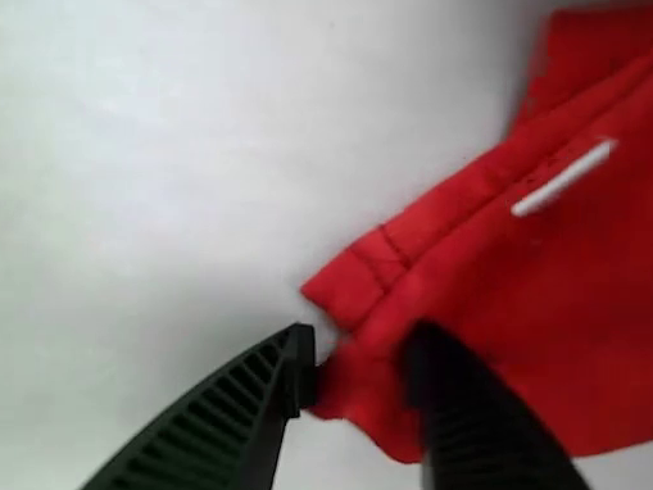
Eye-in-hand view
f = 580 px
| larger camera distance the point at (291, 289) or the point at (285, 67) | point at (291, 289) |
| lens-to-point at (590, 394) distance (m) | 0.140 |
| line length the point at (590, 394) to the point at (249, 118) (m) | 0.102 |
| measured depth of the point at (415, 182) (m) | 0.119 |
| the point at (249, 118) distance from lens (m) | 0.112 |
